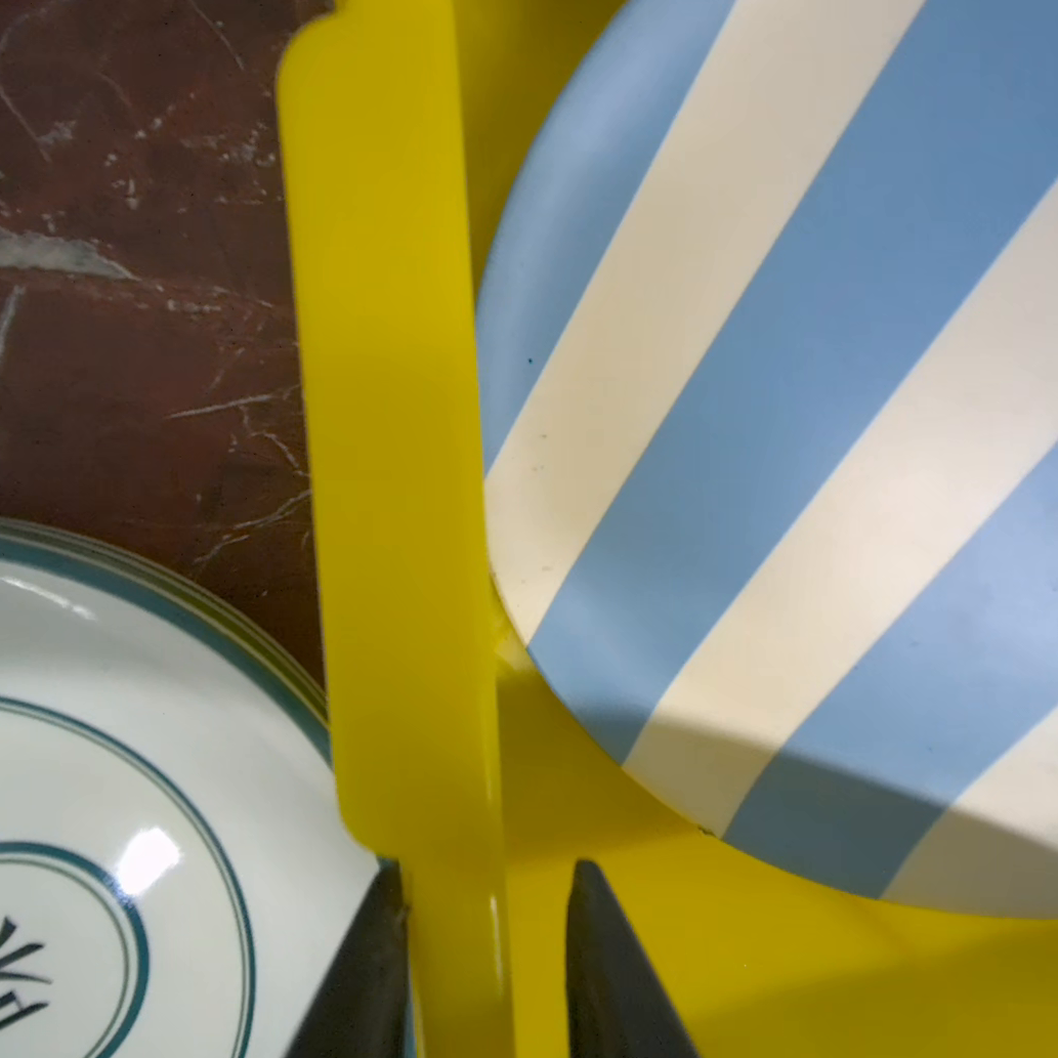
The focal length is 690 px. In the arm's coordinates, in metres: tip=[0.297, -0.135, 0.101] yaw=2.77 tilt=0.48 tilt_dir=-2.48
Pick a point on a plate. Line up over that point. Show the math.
Plate: at (976, 318)
Going straight down, the gripper lands at: (482, 900)
Gap right in the image: about 0.070 m
Gap up in the image: about 0.074 m
Image right, in the arm's axes = (cos(yaw), sin(yaw)) = (cos(2.77), sin(2.77)) = (-0.932, 0.363)
Image up, in the arm's axes = (-sin(yaw), cos(yaw)) = (-0.363, -0.932)
Move = gap right * image right + gap up * image up = 0.070 * (-0.932, 0.363) + 0.074 * (-0.363, -0.932) = (-0.092, -0.044) m
Target = tip + move = (0.297, -0.135) + (-0.092, -0.044) = (0.205, -0.179) m
Distance to move = sqrt((-0.092)^2 + (-0.044)^2) = 0.102 m
Already lined up (within 0.02 m)? 0.102 >= 0.02, so no
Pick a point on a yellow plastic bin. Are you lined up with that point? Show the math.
Yellow plastic bin: at (403, 83)
Going straight down, the gripper lands at: (482, 900)
Gap right in the image: about -0.011 m
Gap up in the image: about 0.094 m
Image right, in the arm's axes = (cos(yaw), sin(yaw)) = (cos(2.77), sin(2.77)) = (-0.932, 0.363)
Image up, in the arm's axes = (-sin(yaw), cos(yaw)) = (-0.363, -0.932)
Move = gap right * image right + gap up * image up = -0.011 * (-0.932, 0.363) + 0.094 * (-0.363, -0.932) = (-0.024, -0.092) m
Target = tip + move = (0.297, -0.135) + (-0.024, -0.092) = (0.273, -0.227) m
Distance to move = sqrt((-0.024)^2 + (-0.092)^2) = 0.095 m
Lined up (within 0.02 m)? 0.095 >= 0.02, so no
